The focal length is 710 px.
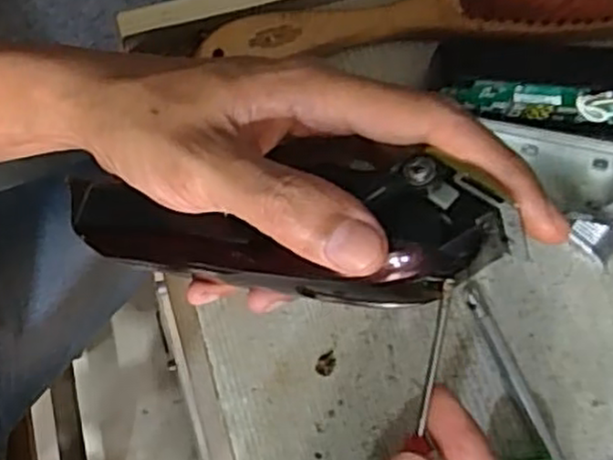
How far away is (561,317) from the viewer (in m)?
0.322

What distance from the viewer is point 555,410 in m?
0.311

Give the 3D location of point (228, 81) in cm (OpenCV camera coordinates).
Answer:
(-2.8, -5.1, 24.5)

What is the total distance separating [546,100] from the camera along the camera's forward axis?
31.9 cm

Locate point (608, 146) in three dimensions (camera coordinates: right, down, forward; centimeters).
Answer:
(12.1, -3.5, 32.8)

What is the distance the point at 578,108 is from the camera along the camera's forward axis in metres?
0.321

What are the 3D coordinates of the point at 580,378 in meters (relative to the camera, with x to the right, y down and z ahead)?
(0.106, 0.059, 0.317)

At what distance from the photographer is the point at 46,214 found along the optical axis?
0.638 metres

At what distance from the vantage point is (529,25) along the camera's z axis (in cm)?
34.1

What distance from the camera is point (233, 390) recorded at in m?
0.290

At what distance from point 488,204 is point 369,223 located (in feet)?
0.122

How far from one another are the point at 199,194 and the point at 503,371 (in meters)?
0.151

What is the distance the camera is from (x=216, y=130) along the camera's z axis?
238 mm

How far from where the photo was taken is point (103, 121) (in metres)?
0.251
